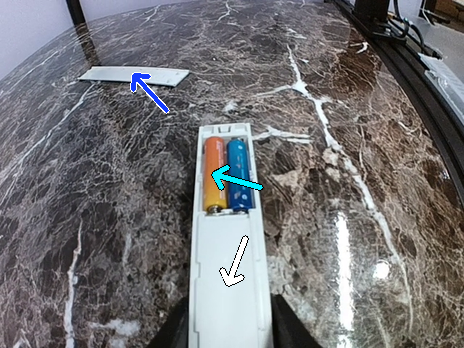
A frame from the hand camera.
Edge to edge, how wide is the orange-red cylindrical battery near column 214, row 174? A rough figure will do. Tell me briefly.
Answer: Maybe 1 cm.
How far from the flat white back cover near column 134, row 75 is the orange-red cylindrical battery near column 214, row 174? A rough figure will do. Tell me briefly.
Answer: About 18 cm apart.
